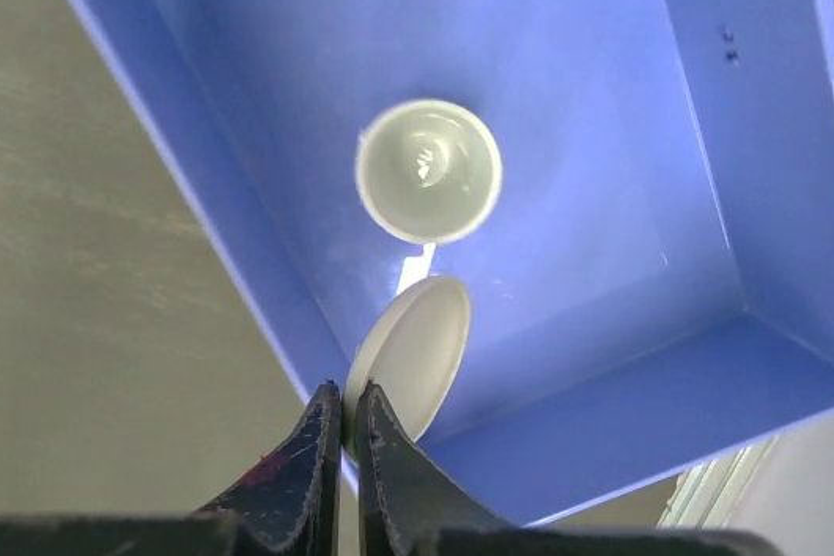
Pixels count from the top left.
With respect to the tiny white round cup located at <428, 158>, is the blue bin located at <663, 270> on the right or the left as seen in the photo?

Right

On screen, must the tiny white round cup move down or up to reach the blue bin located at <663, 270>?

Down

Quick one: the tiny white round cup wider than 2.6 centimetres? Return a boolean.

True

